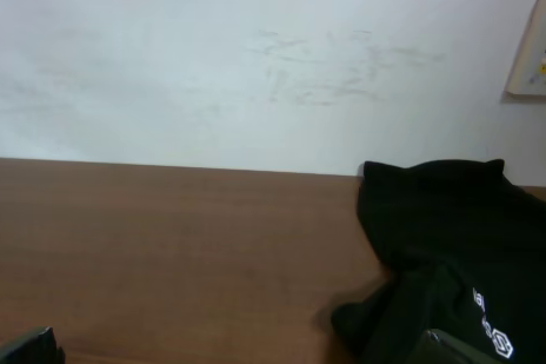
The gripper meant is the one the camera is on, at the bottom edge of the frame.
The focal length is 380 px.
sideways offset the dark cloth at (503, 267) vs gripper
Roughly is fine. Answer: 28 cm right
How much further along its pointing direction must the tool tip go to reach the level of the dark cloth at (503, 267)? Roughly is fine. Answer: Approx. 26 cm
